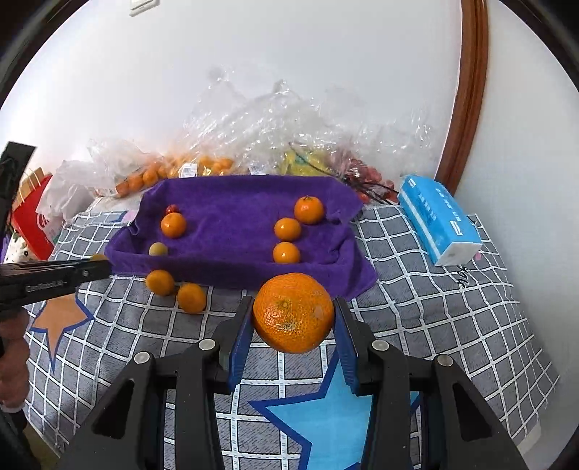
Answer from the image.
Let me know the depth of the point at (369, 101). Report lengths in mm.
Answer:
410 mm
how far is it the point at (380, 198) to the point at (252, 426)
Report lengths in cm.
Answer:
39.8 cm
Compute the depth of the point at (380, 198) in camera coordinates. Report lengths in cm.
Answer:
38.9 cm
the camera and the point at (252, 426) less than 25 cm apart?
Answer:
yes
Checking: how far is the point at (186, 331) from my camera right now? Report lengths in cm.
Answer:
21.5 cm
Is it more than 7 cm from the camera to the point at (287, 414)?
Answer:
yes
